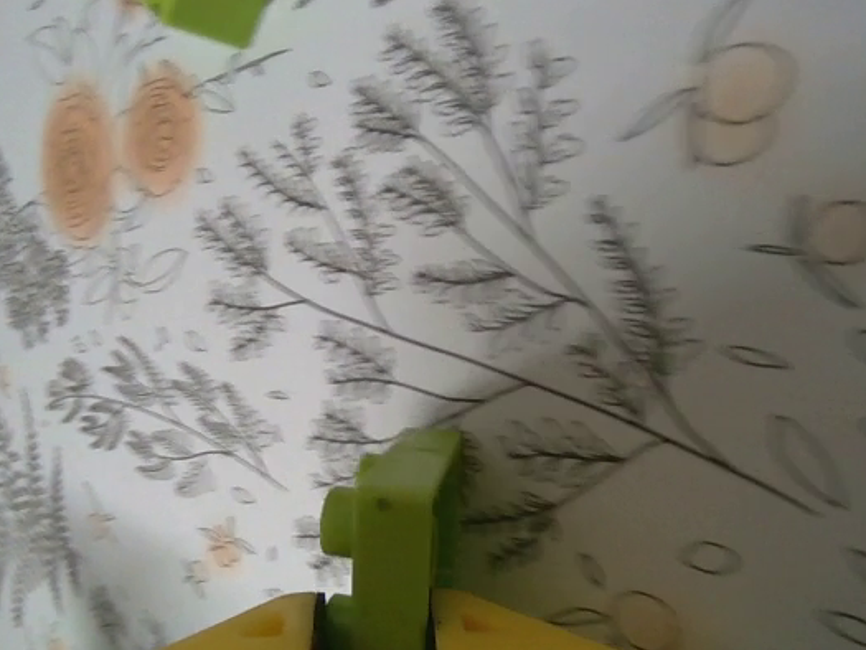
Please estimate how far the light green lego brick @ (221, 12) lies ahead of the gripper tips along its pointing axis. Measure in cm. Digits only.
6.6
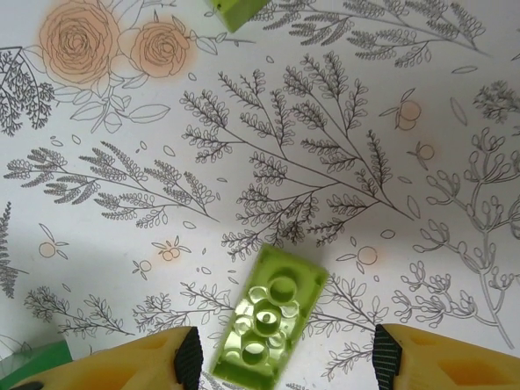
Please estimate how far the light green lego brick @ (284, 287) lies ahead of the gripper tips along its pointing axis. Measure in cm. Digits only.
4.9
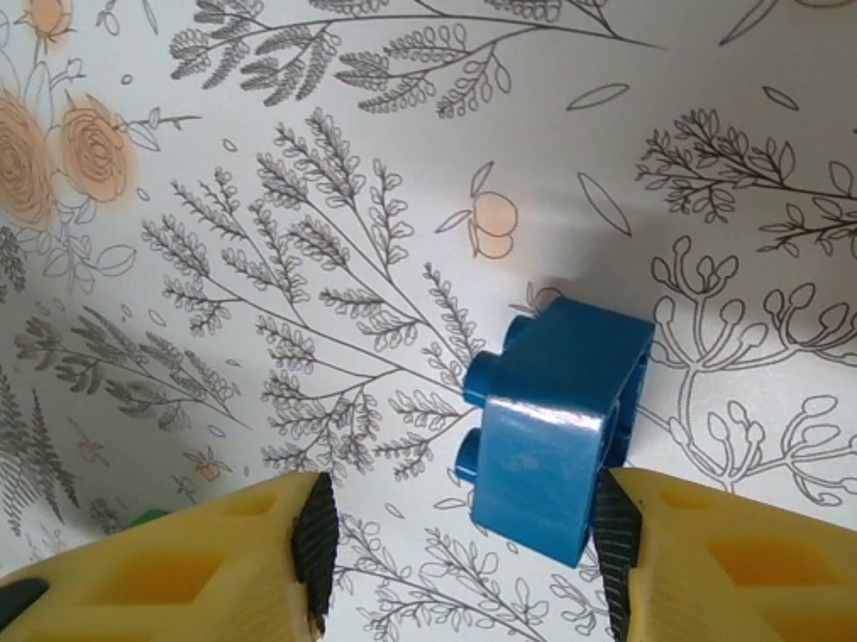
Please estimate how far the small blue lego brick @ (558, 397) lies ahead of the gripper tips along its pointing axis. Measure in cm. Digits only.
1.0
